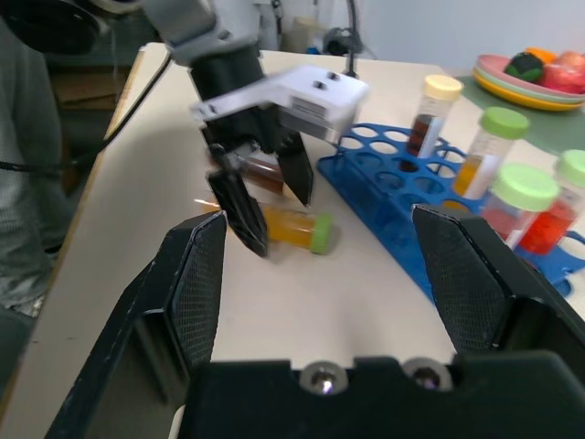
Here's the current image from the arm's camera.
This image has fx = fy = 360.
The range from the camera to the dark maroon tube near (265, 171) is 34 cm.
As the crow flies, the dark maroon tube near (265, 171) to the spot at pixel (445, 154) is 20 cm.
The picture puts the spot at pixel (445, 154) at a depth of 39 cm.
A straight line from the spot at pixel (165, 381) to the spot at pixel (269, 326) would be 18 cm long.
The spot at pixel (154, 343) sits 6 cm from the camera.
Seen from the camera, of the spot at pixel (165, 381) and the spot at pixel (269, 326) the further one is the spot at pixel (269, 326).
